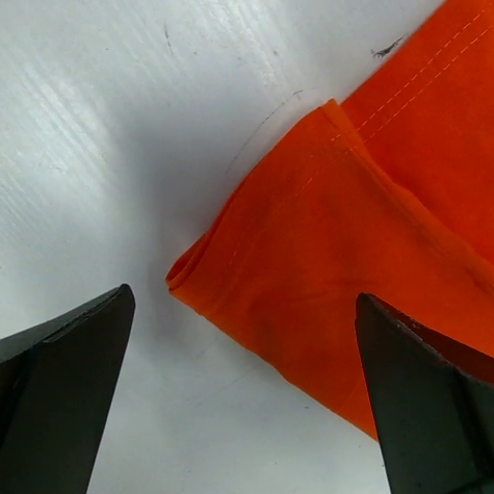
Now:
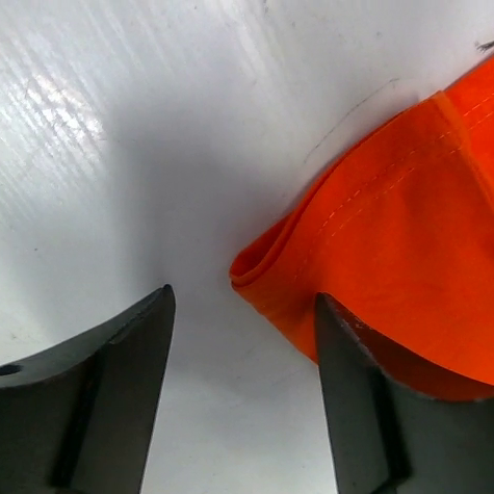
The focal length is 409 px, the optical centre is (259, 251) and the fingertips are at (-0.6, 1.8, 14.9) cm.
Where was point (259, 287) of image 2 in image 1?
[186, 289]
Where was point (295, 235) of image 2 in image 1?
[215, 241]
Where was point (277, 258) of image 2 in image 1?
[198, 263]
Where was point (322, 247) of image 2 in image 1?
[248, 249]
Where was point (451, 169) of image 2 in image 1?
[350, 169]
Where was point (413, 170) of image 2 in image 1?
[317, 172]
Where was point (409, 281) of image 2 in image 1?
[341, 278]
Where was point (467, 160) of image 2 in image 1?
[360, 160]
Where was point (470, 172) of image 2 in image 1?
[365, 170]
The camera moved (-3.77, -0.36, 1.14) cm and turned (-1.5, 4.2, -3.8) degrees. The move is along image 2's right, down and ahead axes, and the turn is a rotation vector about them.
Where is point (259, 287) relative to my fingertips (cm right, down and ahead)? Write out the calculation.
Match in image 1: (186, 289)
Lens distortion: small
Corrected for the turn = (186, 289) rotated by (1.5, -4.2, 3.8) degrees = (153, 273)
Shift in x = 153 - 259 = -106 px
Pixels from centre = 153 - 259 = -106 px
Depth = (focal length * move right - pixels from centre * move ahead) / shift = (409 * (-3.77) - (-106) * 1.14) / (-106) = (-1541.93 - (-120.84)) / (-106) = -1421.09 / (-106) = 13.4 cm
Right of the camera = (x - centre x) * depth / focal length = (259 - 259) * 13.4 / 409 = 0.0 cm
Down from the camera = (y - centre y) * depth / focal length = (287 - 251) * 13.4 / 409 = 1.2 cm
From the fingertips = (right, down, depth) - fingertips = (0.0, 1.2, 13.4) - (-0.6, 1.8, 14.9) = (0.6, -0.6, -1.5) cm
Between the fingers? maybe
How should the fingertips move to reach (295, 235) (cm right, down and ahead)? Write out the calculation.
Match in image 1: (215, 241)
Lens distortion: small
Corrected for the turn = (215, 241) rotated by (1.5, -4.2, 3.8) degrees = (185, 226)
Shift in x = 185 - 295 = -110 px
Pixels from centre = 185 - 259 = -74 px
Depth = (focal length * move right - pixels from centre * move ahead) / shift = (409 * (-3.77) - (-74) * 1.14) / (-110) = (-1541.93 - (-84.36)) / (-110) = -1457.57 / (-110) = 13.3 cm
Right of the camera = (x - centre x) * depth / focal length = (295 - 259) * 13.3 / 409 = 1.2 cm
Down from the camera = (y - centre y) * depth / focal length = (235 - 251) * 13.3 / 409 = -0.5 cm
From the fingertips = (right, down, depth) - fingertips = (1.2, -0.5, 13.3) - (-0.6, 1.8, 14.9) = (1.8, -2.3, -1.6) cm
Between the fingers? no
